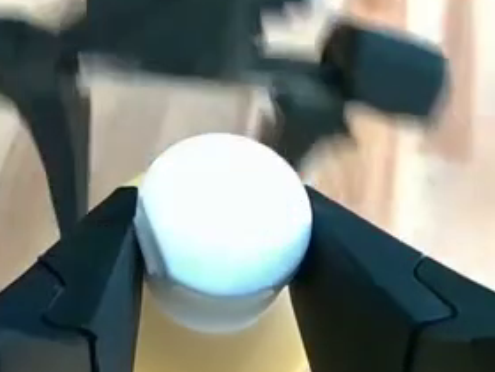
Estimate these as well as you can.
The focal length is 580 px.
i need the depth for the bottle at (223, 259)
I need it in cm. Approx. 9 centimeters.
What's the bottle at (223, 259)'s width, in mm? Approx. 27 millimeters.
